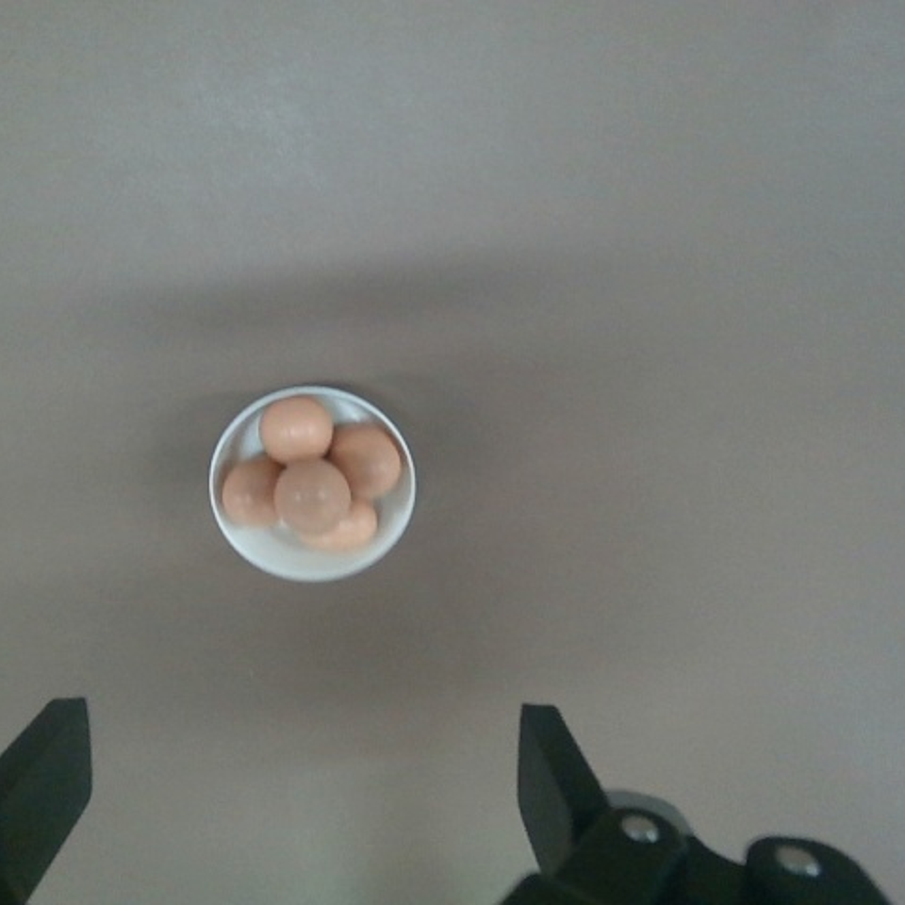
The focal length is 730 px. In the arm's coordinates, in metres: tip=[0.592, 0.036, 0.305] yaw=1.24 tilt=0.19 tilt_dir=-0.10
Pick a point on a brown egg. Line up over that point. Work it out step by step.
Brown egg: at (298, 425)
Spot straight below the gripper: (313, 428)
Offset right in the image: about -0.008 m
Offset up in the image: about 0.002 m
Image right, in the arm's axes = (cos(yaw), sin(yaw)) = (cos(1.24), sin(1.24)) = (0.325, 0.946)
Image up, in the arm's axes = (-sin(yaw), cos(yaw)) = (-0.946, 0.325)
Move = offset right * image right + offset up * image up = -0.008 * (0.325, 0.946) + 0.002 * (-0.946, 0.325) = (-0.004, -0.007) m
New position = tip + move = (0.592, 0.036) + (-0.004, -0.007) = (0.588, 0.029) m
Distance to move = sqrt((-0.004)^2 + (-0.007)^2) = 0.008 m
Lined up already (within 0.02 m)? 0.008 < 0.02, so yes
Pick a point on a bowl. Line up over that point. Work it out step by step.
Bowl: at (272, 547)
Spot straight below the gripper: (313, 428)
Offset right in the image: about -0.027 m
Offset up in the image: about -0.078 m
Image right, in the arm's axes = (cos(yaw), sin(yaw)) = (cos(1.24), sin(1.24)) = (0.325, 0.946)
Image up, in the arm's axes = (-sin(yaw), cos(yaw)) = (-0.946, 0.325)
Move = offset right * image right + offset up * image up = -0.027 * (0.325, 0.946) + (-0.078) * (-0.946, 0.325) = (0.065, -0.051) m
New position = tip + move = (0.592, 0.036) + (0.065, -0.051) = (0.657, -0.015) m
Distance to move = sqrt(0.065^2 + (-0.051)^2) = 0.083 m
Lined up already (within 0.02 m)? 0.083 >= 0.02, so no
